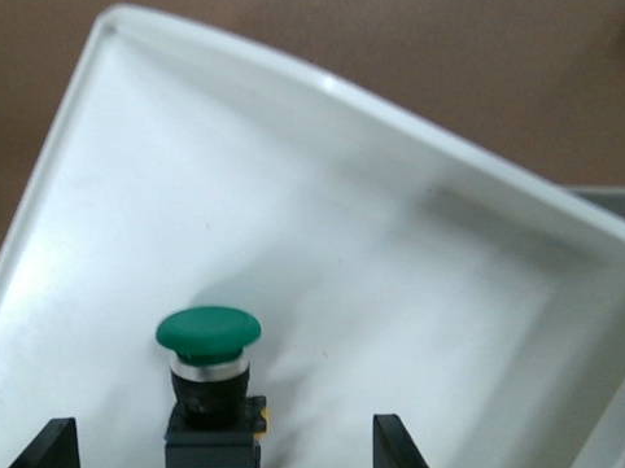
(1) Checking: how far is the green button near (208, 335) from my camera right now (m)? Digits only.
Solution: 0.178
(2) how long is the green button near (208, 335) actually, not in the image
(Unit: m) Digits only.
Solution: 0.037
